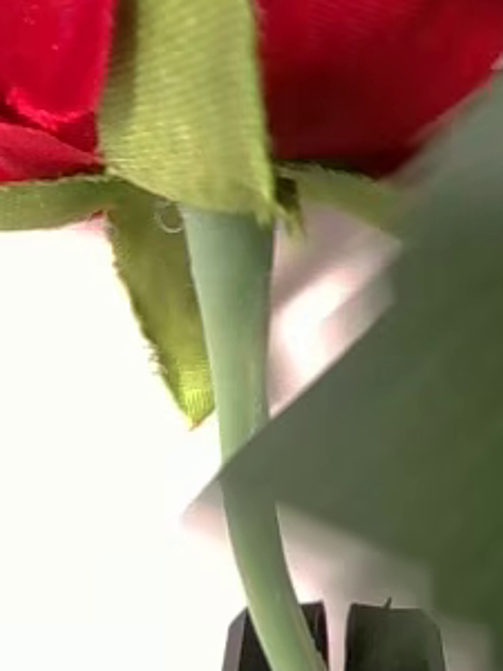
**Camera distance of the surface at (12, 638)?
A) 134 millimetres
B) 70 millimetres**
A

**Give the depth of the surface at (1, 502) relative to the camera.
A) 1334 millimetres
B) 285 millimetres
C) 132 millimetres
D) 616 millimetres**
C

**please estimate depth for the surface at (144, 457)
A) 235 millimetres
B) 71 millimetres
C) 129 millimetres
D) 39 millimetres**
C

